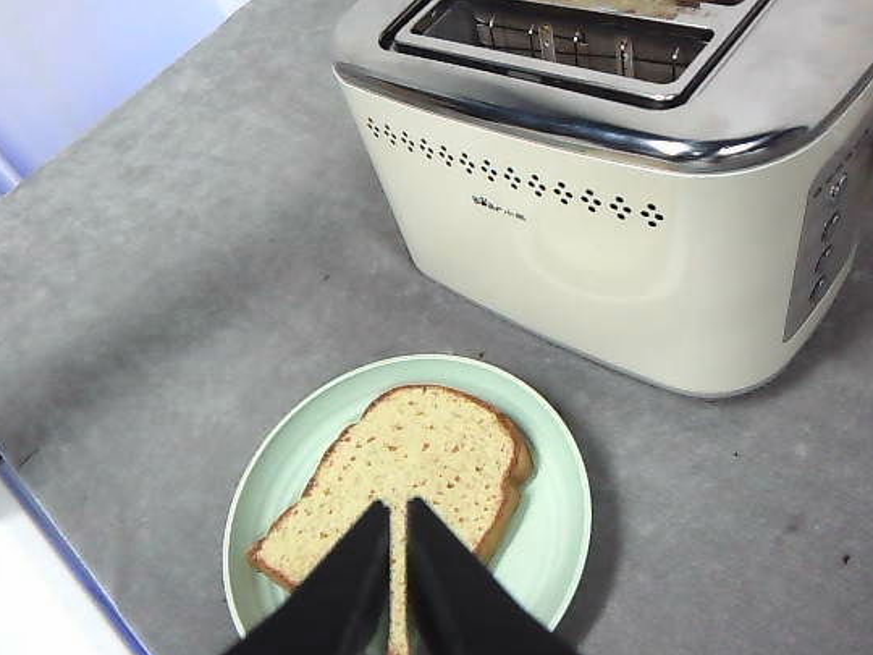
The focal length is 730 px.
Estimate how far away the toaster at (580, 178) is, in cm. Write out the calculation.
Real span ≈ 23.8 cm
Edges: (379, 178), (865, 178)
Span in the image = 865 - 379 = 486 px
Depth = focal length · real span / span in the image = 730 · 23.8 / 486 = 35.7 cm
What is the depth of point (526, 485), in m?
0.392
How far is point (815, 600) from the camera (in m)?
0.325
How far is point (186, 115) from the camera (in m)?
0.750
